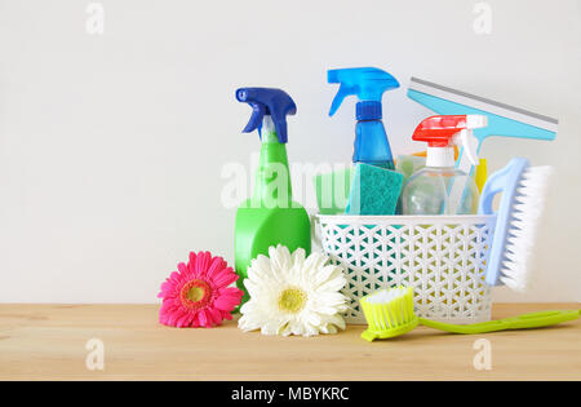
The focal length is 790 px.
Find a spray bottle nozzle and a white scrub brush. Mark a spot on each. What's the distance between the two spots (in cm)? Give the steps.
Spray bottle nozzle: pixel (451, 132), depth ≈ 95.4 cm
White scrub brush: pixel (514, 220), depth ≈ 88.5 cm
Difference in the image plane ≈ 12.0 cm
Depth difference = 95.4 - 88.5 = 6.9 cm
Straight-line distance = sqrt(difference in the image plane^2 + depth difference^2) = sqrt(12.0^2 + 6.9^2) = 13.8 cm
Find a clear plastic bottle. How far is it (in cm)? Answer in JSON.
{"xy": [442, 168], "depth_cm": 96.3}
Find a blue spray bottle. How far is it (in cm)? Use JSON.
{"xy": [366, 111], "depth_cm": 101.5}
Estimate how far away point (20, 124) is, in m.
1.15
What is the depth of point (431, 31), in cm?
114.2
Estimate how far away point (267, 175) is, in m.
1.02
